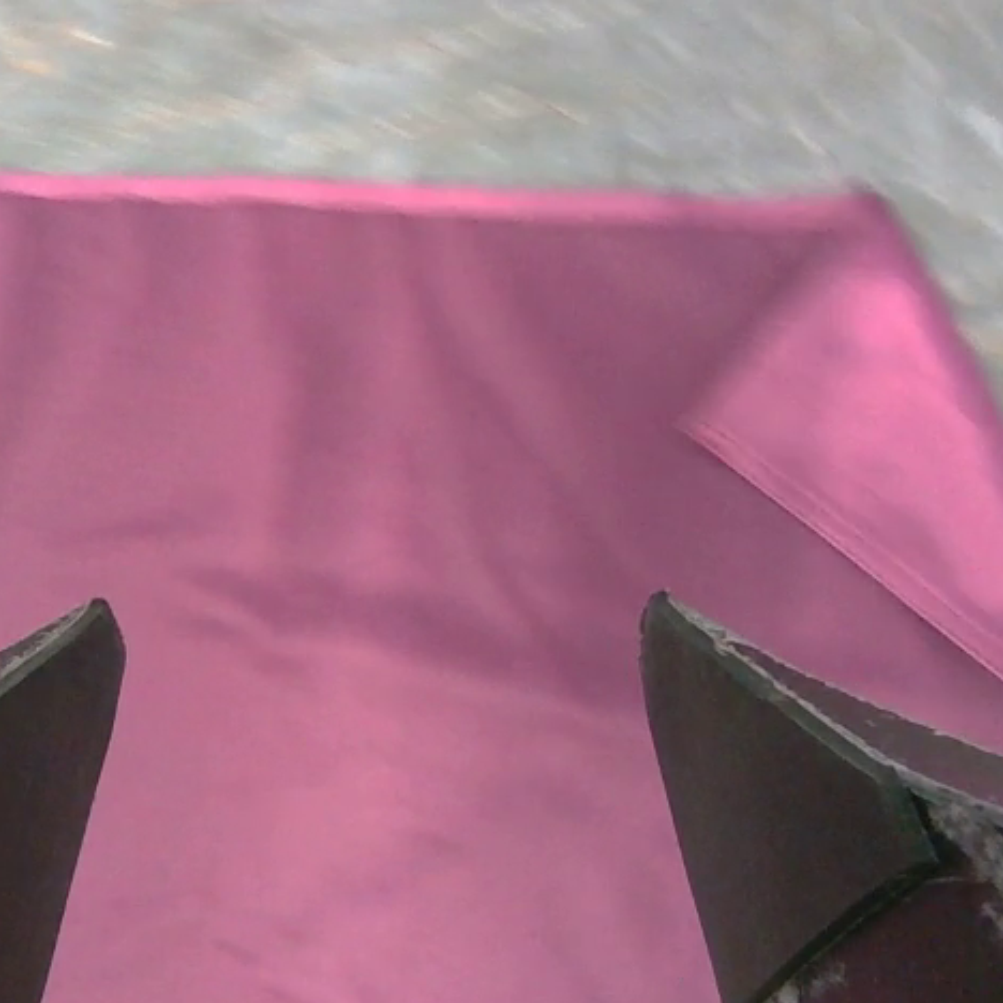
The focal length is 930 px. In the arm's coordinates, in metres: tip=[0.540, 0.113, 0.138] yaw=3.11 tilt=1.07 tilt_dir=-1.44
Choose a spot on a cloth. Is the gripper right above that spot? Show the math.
Cloth: at (369, 423)
Where the gripper would land: (499, 640)
Gap right in the picture: about -0.038 m
Gap up in the picture: about 0.066 m
Picture right, in the arm's axes = (cos(yaw), sin(yaw)) = (cos(3.11), sin(3.11)) = (-1.000, 0.032)
Picture up, in the arm's axes = (-sin(yaw), cos(yaw)) = (-0.032, -1.000)
Move = gap right * picture right + gap up * picture up = -0.038 * (-1.000, 0.032) + 0.066 * (-0.032, -1.000) = (0.036, -0.067) m
Target = tip + move = (0.540, 0.113) + (0.036, -0.067) = (0.576, 0.046) m
Distance to move = sqrt(0.036^2 + (-0.067)^2) = 0.076 m
Lined up (within 0.02 m)? 0.076 >= 0.02, so no
